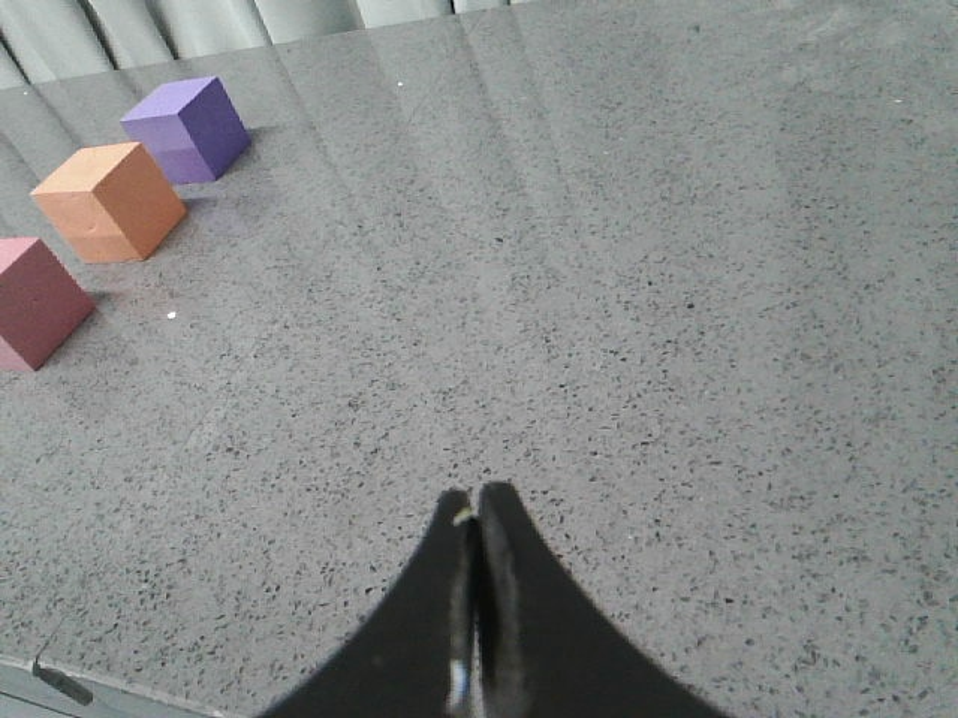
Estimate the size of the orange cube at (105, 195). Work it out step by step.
Physical span ≈ 8.8 cm
Endpoints: (74, 154), (150, 252)
Span in the image = √((150 - 74)² + (252 - 154)²) = 124 px
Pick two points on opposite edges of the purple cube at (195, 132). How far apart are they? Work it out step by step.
Physical span ≈ 8.1 cm
Endpoints: (157, 89), (226, 168)
Span in the image = √((226 - 157)² + (168 - 89)²) = 105 px
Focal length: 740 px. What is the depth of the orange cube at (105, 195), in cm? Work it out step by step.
Distance from the camera = focal length × physical span / span in the image = 740 × 8.8 / 124 = 52.5 cm
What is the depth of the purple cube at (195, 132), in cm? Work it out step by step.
Distance from the camera = focal length × physical span / span in the image = 740 × 8.1 / 105 = 57.1 cm
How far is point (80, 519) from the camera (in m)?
0.36
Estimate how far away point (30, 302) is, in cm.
45.4
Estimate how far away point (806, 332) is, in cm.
31.8
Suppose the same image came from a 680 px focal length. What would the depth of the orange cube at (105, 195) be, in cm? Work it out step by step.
Distance from the camera = focal length × physical span / span in the image = 680 × 8.8 / 124 = 48.3 cm
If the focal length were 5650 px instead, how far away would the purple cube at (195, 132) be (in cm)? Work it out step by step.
Distance from the camera = focal length × physical span / span in the image = 5650 × 8.1 / 105 = 435.9 cm
